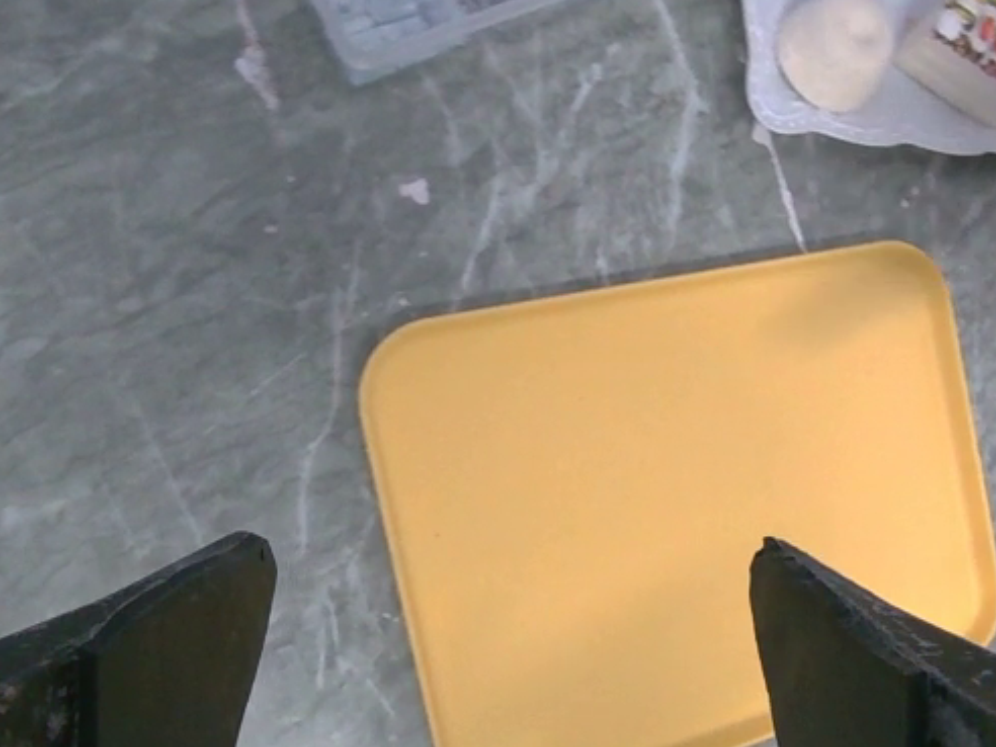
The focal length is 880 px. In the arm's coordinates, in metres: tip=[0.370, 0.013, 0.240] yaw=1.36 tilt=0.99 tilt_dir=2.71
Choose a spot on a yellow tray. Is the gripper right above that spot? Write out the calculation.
Yellow tray: at (624, 428)
Spot straight below the gripper: (359, 521)
Gap right in the image ~ 0.119 m
Gap up in the image ~ 0.044 m
Image right, in the arm's axes = (cos(yaw), sin(yaw)) = (cos(1.36), sin(1.36)) = (0.209, 0.978)
Image up, in the arm's axes = (-sin(yaw), cos(yaw)) = (-0.978, 0.209)
Move = gap right * image right + gap up * image up = 0.119 * (0.209, 0.978) + 0.044 * (-0.978, 0.209) = (-0.018, 0.126) m
New position = tip + move = (0.370, 0.013) + (-0.018, 0.126) = (0.352, 0.139) m
Length of the move = sqrt((-0.018)**2 + 0.126**2) = 0.127 m
Lined up (within 0.02 m)? 0.127 >= 0.02, so no
